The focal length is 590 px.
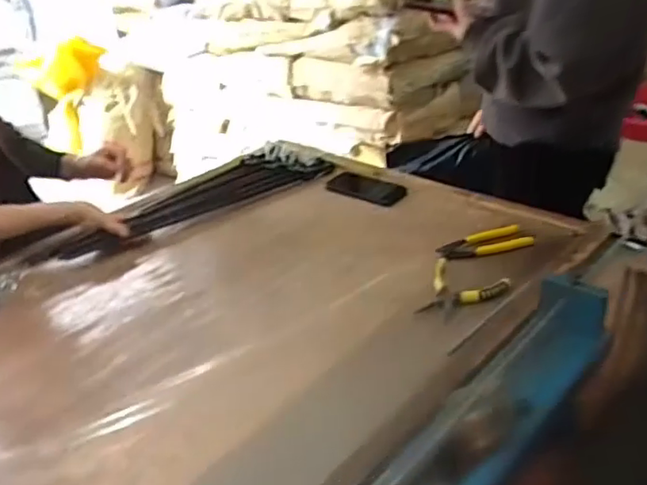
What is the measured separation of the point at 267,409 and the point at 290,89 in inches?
61.26

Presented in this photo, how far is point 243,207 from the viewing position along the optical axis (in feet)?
3.999

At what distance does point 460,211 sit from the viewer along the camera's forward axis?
3.633ft

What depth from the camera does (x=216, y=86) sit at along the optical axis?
2400mm

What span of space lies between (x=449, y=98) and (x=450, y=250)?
112.6 cm

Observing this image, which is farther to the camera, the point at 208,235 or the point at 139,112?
the point at 139,112

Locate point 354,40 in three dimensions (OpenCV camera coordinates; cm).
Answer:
(9.5, -62.7, 181.9)

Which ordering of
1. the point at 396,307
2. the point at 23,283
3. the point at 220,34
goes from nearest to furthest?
the point at 396,307
the point at 23,283
the point at 220,34

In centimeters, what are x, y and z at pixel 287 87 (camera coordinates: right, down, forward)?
(-13.1, -56.4, 213.0)

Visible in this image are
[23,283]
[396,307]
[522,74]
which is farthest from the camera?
[522,74]

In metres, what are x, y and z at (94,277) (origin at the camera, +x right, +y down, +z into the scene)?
(-0.390, 0.060, 0.997)

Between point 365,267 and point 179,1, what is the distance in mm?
1937

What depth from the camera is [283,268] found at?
104.1 cm

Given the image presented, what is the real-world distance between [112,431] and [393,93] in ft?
4.483

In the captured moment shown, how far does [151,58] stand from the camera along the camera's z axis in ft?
8.458

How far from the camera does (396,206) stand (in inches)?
46.12

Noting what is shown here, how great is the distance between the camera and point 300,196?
1232mm

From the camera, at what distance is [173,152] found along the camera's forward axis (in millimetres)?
2730

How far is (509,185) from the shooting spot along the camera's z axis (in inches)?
51.84

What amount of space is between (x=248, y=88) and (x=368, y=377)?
1763 millimetres

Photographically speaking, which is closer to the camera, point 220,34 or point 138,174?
point 220,34

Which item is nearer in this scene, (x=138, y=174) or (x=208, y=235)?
(x=208, y=235)

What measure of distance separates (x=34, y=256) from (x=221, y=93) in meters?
1.486
